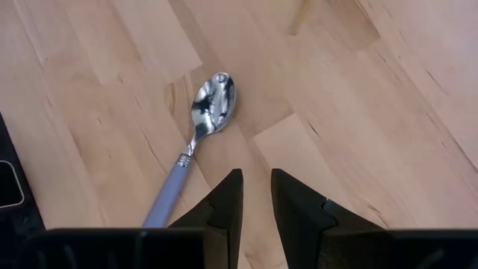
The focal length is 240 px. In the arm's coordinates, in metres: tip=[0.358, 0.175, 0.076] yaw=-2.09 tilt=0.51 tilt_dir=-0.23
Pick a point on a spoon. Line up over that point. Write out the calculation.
Spoon: at (214, 100)
Where the gripper would land: (267, 173)
Error right in the picture ≈ -0.040 m
Error up in the picture ≈ 0.056 m
Picture right, in the arm's axes = (cos(yaw), sin(yaw)) = (cos(-2.09), sin(-2.09)) = (-0.496, -0.868)
Picture up, in the arm's axes = (-sin(yaw), cos(yaw)) = (0.868, -0.496)
Move = error right × picture right + error up × picture up = -0.040 × (-0.496, -0.868) + 0.056 × (0.868, -0.496) = (0.068, 0.007) m
Goal = tip + move = (0.358, 0.175) + (0.068, 0.007) = (0.426, 0.182) m
Length of the move = √(0.068² + 0.007²) = 0.068 m
Lined up to begin with (within 0.02 m)? 0.068 ≥ 0.02, so no
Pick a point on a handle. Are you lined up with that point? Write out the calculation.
Handle: at (160, 212)
Where the gripper would land: (267, 173)
Error right in the picture ≈ -0.088 m
Error up in the picture ≈ -0.033 m
Picture right, in the arm's axes = (cos(yaw), sin(yaw)) = (cos(-2.09), sin(-2.09)) = (-0.496, -0.868)
Picture up, in the arm's axes = (-sin(yaw), cos(yaw)) = (0.868, -0.496)
Move = error right × picture right + error up × picture up = -0.088 × (-0.496, -0.868) + (-0.033) × (0.868, -0.496) = (0.015, 0.093) m
Goal = tip + move = (0.358, 0.175) + (0.015, 0.093) = (0.373, 0.268) m
Length of the move = √(0.015² + 0.093²) = 0.094 m
Lined up (within 0.02 m)? 0.094 ≥ 0.02, so no
